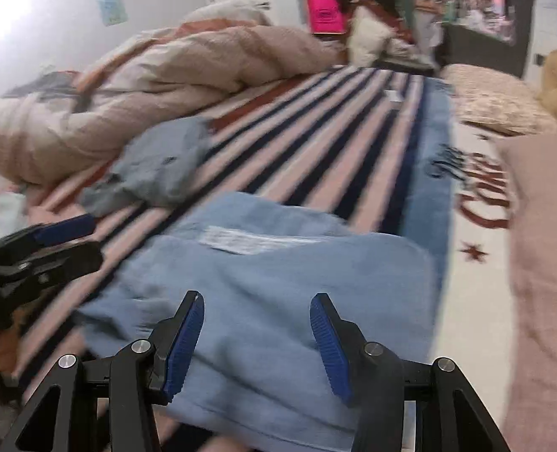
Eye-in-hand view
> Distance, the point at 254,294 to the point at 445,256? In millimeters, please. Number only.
222
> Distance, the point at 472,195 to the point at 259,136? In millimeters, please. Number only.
407
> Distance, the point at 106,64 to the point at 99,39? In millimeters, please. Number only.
1944
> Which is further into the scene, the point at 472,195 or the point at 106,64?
point at 106,64
